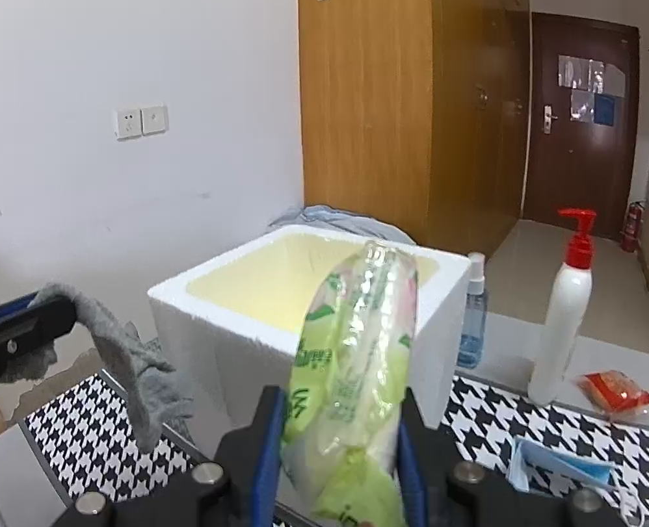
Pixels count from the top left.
Could you tell me how far apart pixel 511,377 and pixel 52,380 really are, in millimetres?

Just about 1188 mm.

Could you tell me how far apart pixel 337,145 and pixel 53,212 really are, in millimetres?

Just about 1098 mm.

Could you tell me how far apart pixel 496,93 and pixel 639,89 really are, in millimetres?

Just about 1842 mm.

Of pixel 639,89 and pixel 13,409, which sits deeper in the scene?

My answer is pixel 639,89.

If I'm looking through this camera, how far away is pixel 52,380, in millimetres?

Roughly 955 mm from the viewpoint.

Which lies at a shorter distance from the camera: pixel 53,212 or pixel 337,145?

Going with pixel 53,212.

